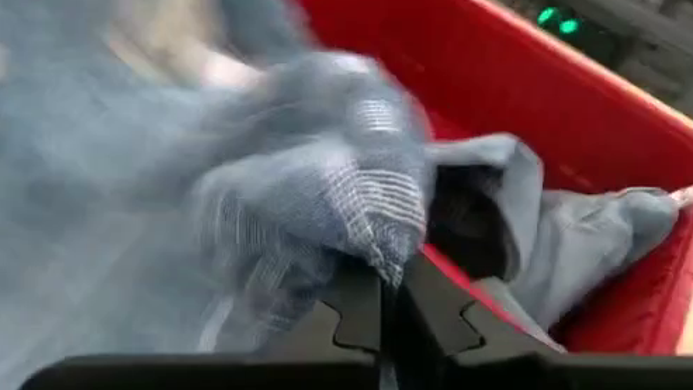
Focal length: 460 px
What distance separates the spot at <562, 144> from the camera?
66.7 cm

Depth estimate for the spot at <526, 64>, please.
65.5 cm

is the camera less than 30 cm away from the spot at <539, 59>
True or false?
false

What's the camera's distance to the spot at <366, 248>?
9.2 cm

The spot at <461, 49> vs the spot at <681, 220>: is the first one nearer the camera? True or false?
false

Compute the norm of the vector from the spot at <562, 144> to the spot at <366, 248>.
65.8 cm

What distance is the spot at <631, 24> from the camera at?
225.3 cm

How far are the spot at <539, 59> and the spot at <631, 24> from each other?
208.1 cm

